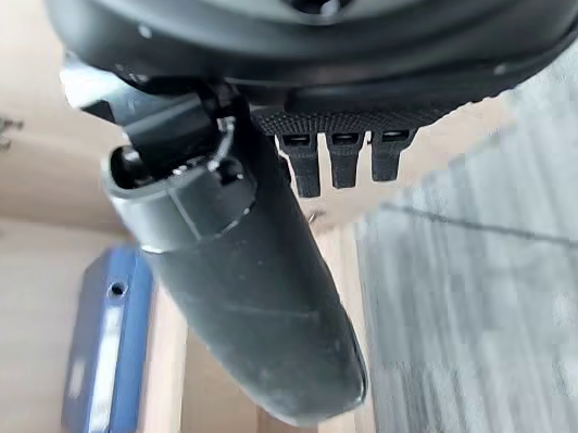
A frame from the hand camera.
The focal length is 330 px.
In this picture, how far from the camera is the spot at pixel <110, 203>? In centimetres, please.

60.3 centimetres

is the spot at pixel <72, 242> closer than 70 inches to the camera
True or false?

true

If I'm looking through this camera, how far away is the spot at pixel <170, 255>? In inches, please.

2.6 inches

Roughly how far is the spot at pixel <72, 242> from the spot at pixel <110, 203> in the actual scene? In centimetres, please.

18.1 centimetres

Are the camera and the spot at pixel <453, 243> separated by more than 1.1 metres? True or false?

false

